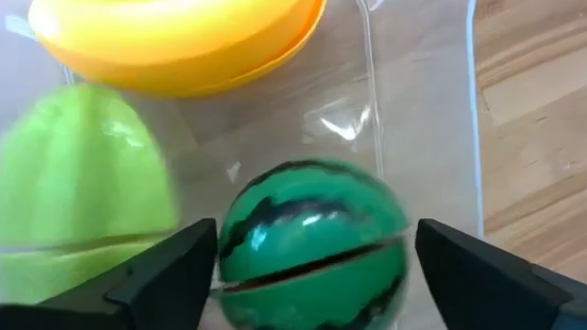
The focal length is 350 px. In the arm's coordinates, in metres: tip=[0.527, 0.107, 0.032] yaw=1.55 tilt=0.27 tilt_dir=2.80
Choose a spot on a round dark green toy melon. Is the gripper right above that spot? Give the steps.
Round dark green toy melon: pixel (312, 260)
Going straight down, the gripper lands at: (324, 237)
Gap right in the image: about -0.008 m
Gap up in the image: about 0.001 m
Image right, in the arm's axes = (cos(yaw), sin(yaw)) = (cos(1.55), sin(1.55)) = (0.021, 1.000)
Image up, in the arm's axes = (-sin(yaw), cos(yaw)) = (-1.000, 0.021)
Move = gap right * image right + gap up * image up = -0.008 * (0.021, 1.000) + 0.001 * (-1.000, 0.021) = (-0.001, -0.008) m
Goal = tip + move = (0.527, 0.107) + (-0.001, -0.008) = (0.526, 0.099) m
Distance to move = sqrt((-0.001)^2 + (-0.008)^2) = 0.008 m
Lined up (within 0.02 m)? 0.008 < 0.02, so yes
